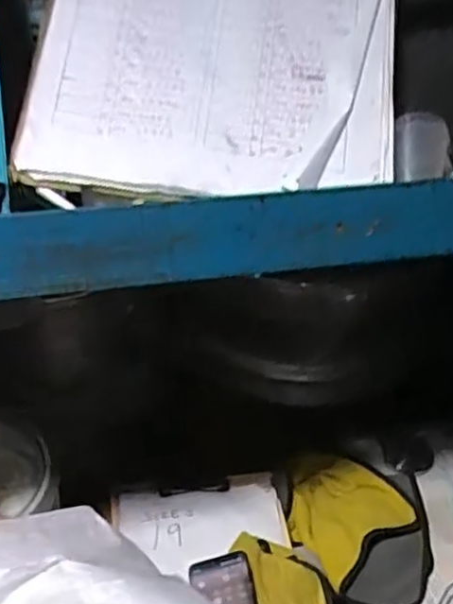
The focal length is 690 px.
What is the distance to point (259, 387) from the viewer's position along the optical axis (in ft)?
3.905

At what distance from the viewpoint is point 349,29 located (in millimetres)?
493

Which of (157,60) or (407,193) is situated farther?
(157,60)

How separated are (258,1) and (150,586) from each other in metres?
0.380

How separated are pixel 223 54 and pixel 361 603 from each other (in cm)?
65.8

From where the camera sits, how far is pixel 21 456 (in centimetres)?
87.0

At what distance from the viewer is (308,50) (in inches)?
19.07

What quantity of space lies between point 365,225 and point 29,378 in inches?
27.96

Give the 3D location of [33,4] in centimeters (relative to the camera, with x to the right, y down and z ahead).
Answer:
(-15.8, -23.1, 62.1)

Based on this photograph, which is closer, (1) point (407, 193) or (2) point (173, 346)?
(1) point (407, 193)

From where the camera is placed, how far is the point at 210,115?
17.56 inches

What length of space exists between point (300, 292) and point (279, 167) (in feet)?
1.980

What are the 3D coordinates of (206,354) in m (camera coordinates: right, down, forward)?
(-0.033, 0.091, 1.120)

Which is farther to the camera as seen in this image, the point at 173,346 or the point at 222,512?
the point at 173,346

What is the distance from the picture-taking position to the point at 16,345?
3.129 ft

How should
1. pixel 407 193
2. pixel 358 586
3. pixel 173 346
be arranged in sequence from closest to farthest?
pixel 407 193 < pixel 358 586 < pixel 173 346

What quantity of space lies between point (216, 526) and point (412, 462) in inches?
12.18

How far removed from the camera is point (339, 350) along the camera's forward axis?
3.740 ft

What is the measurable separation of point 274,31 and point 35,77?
0.509 feet

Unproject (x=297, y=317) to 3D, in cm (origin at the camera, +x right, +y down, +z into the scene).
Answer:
(10.6, 3.1, 107.9)

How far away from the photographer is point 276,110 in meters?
0.459

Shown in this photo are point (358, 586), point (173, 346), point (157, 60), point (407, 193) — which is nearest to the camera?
point (407, 193)

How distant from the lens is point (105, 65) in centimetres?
46.0
